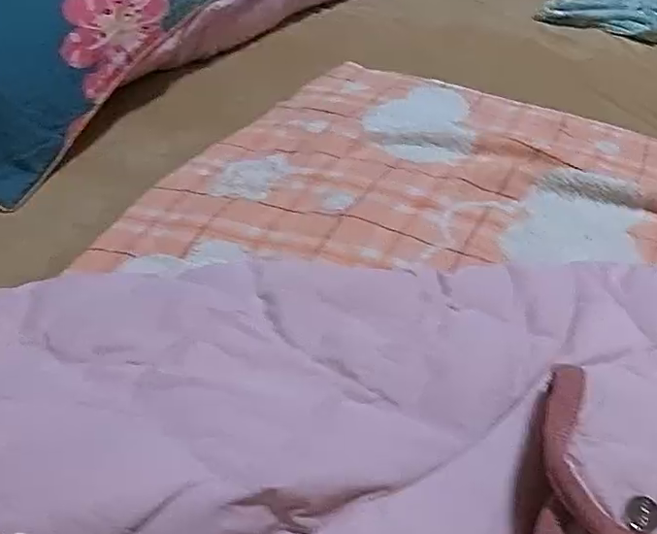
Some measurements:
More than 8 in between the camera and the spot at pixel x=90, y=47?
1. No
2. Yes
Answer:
2. Yes
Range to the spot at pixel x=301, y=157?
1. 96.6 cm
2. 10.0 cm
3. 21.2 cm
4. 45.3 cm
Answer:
4. 45.3 cm
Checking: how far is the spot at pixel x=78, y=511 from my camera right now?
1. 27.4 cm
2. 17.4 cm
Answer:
2. 17.4 cm
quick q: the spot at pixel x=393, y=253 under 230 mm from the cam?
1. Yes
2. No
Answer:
2. No
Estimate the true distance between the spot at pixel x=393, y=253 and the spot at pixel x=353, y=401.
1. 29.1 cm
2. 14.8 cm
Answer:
2. 14.8 cm
